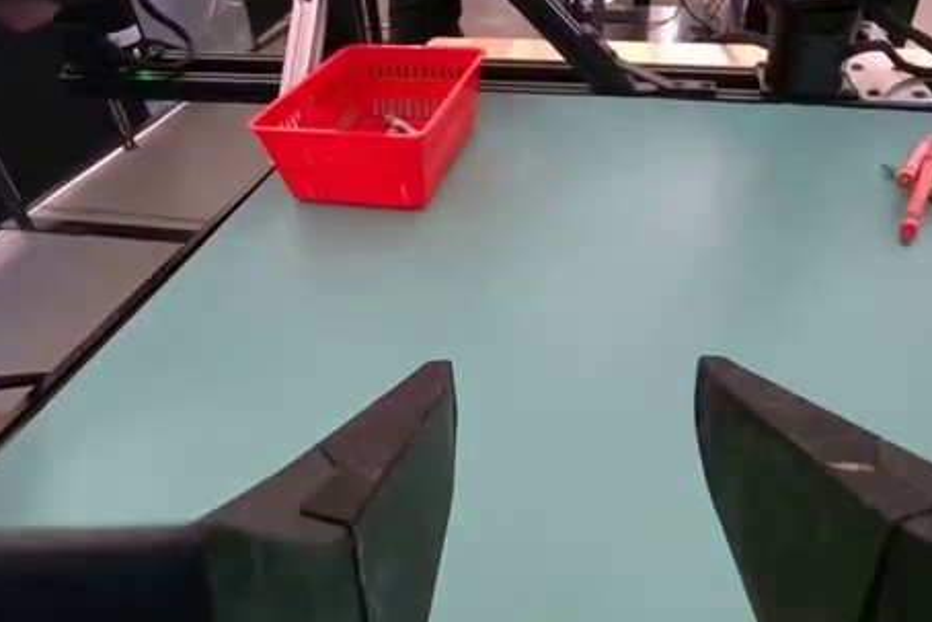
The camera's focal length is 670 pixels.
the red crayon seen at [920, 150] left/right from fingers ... right by 0.26 m
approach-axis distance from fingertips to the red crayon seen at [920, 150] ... 0.35 m
